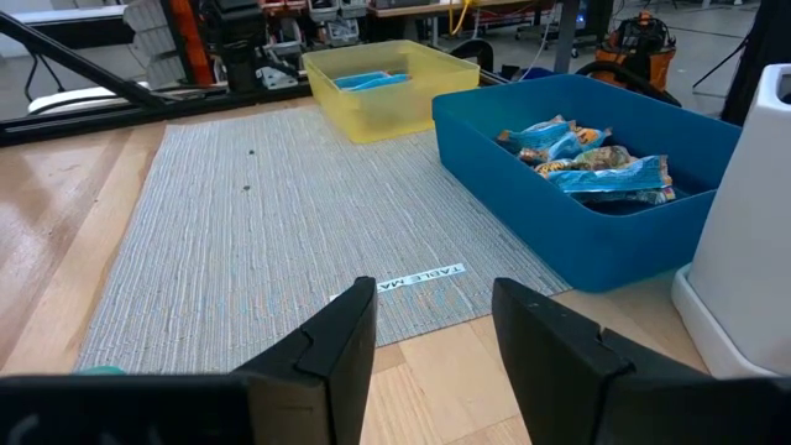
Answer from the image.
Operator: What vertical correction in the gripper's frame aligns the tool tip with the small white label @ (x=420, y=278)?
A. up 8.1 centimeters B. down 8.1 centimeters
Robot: B. down 8.1 centimeters
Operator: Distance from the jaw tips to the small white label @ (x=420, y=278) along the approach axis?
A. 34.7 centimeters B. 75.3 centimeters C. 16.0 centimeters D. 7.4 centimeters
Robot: C. 16.0 centimeters
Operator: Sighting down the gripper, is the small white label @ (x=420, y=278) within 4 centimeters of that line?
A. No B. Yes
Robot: A. No
